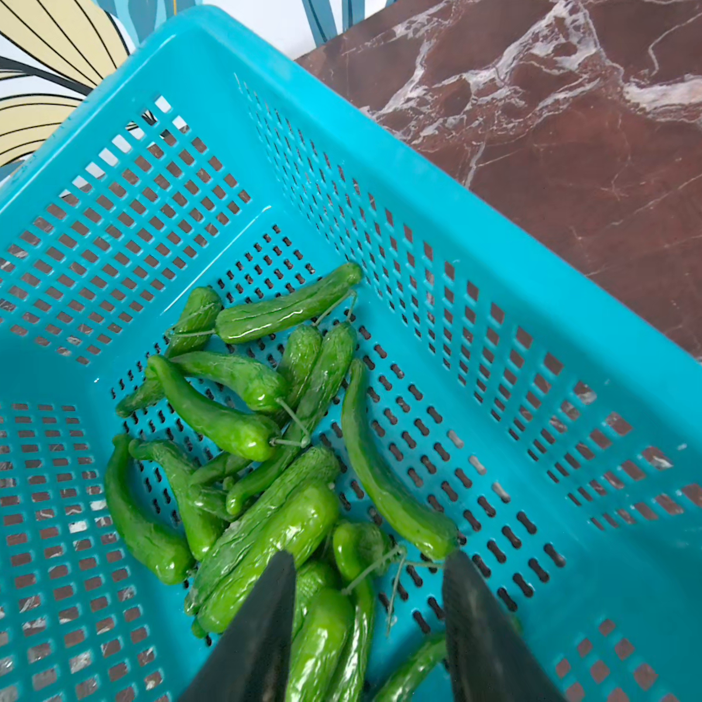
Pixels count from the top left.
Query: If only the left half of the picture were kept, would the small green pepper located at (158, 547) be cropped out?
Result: no
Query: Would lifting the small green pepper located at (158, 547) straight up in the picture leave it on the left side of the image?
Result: yes
